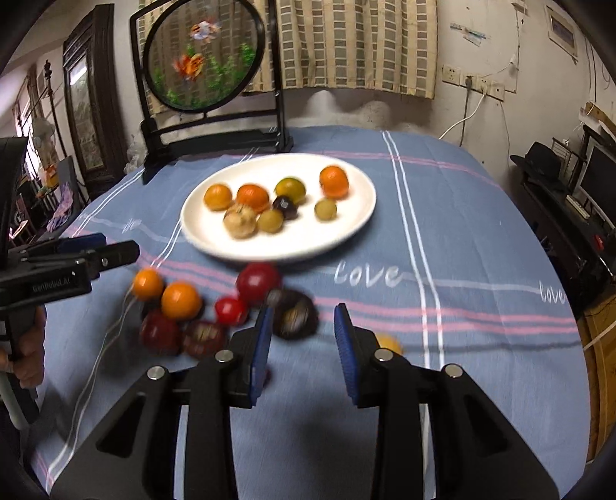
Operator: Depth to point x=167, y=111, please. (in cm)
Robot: 104.8 centimetres.
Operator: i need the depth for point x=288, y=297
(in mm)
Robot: 181 millimetres.
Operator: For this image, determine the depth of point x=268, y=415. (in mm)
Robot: 141 millimetres.
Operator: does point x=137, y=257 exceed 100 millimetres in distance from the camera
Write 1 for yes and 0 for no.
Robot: 1
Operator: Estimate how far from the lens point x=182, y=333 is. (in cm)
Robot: 17.4 centimetres.
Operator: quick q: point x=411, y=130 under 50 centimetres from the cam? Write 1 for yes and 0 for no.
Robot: 0
